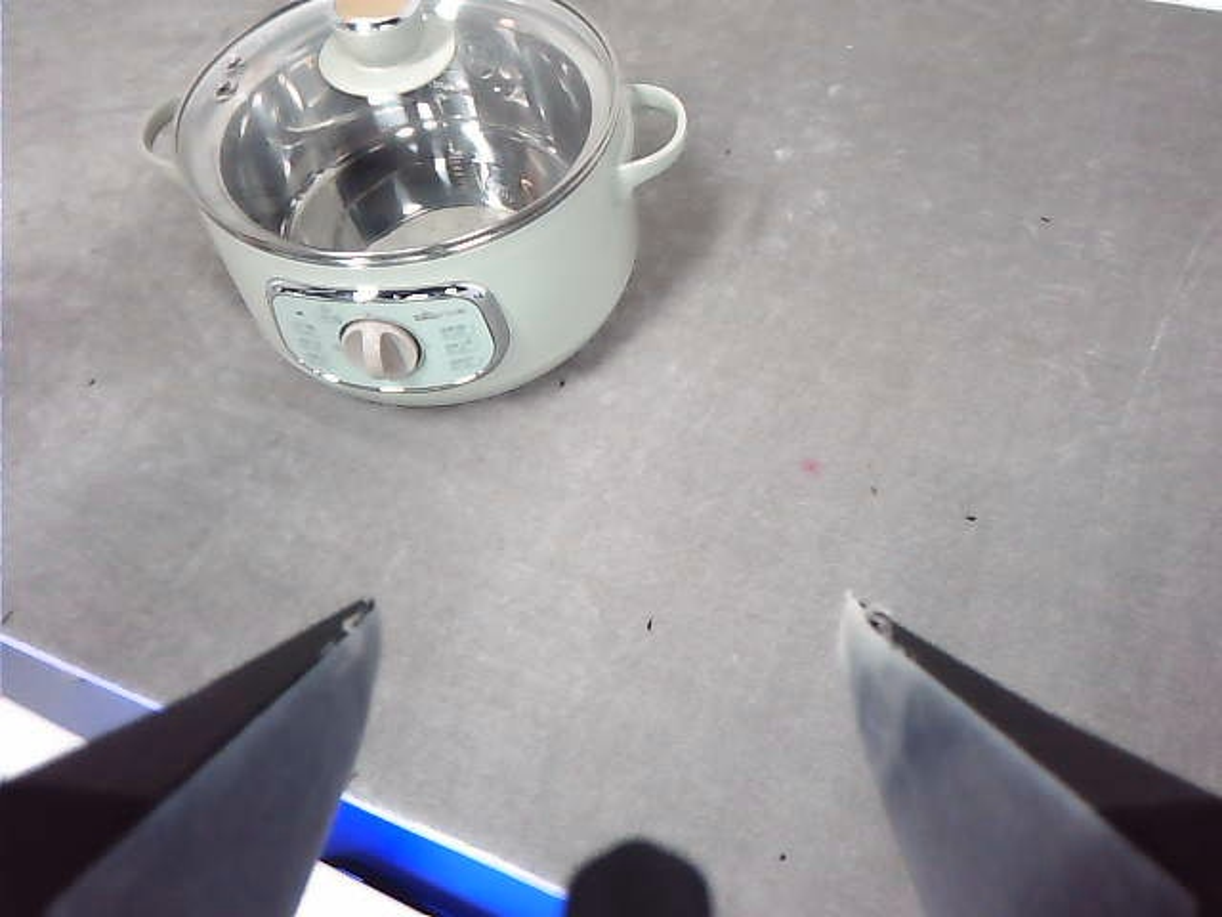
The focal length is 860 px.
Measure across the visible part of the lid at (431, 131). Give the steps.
Actual span ≈ 23.6 cm
Edge pixels: (176, 131), (611, 131)
Span in the image = 611 - 176 = 435 px
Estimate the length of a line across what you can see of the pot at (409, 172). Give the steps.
Actual span ≈ 23.6 cm
Edge pixels: (246, 302), (612, 58)
Span in the image = sqrt((612 - 246)^2 + (302 - 58)^2) = 440 px
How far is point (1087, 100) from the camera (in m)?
0.641
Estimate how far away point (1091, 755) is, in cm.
8.8
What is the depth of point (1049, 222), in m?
0.579
